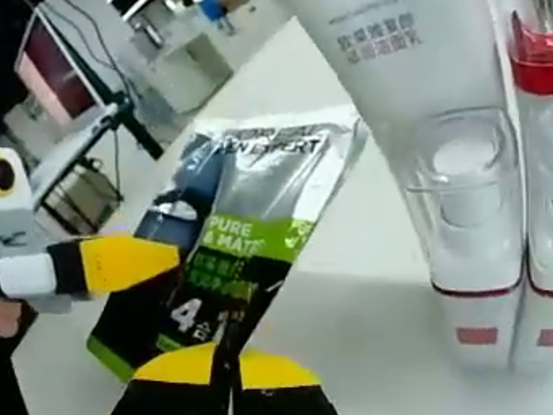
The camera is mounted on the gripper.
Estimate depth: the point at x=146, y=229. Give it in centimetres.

18 centimetres.

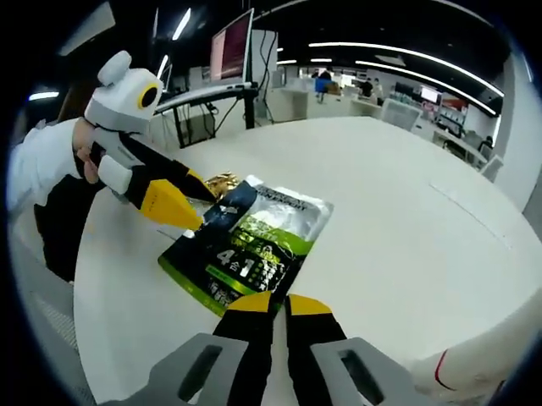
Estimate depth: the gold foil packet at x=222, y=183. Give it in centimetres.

24 centimetres.

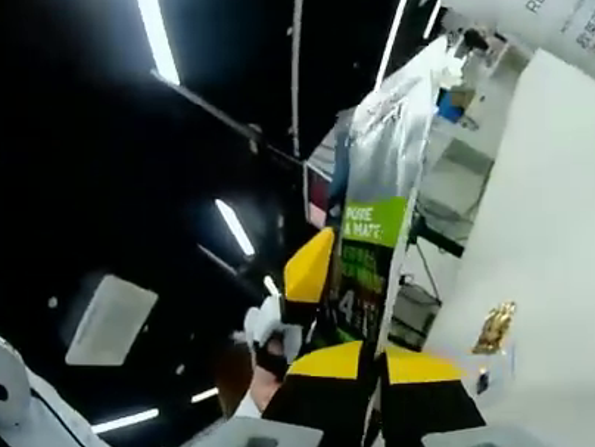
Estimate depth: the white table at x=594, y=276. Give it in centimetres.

15 centimetres.

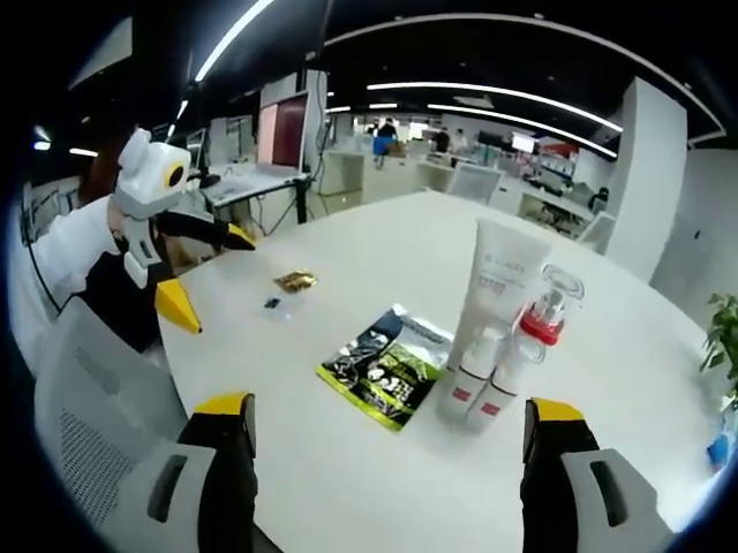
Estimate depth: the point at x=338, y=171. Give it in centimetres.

346 centimetres.

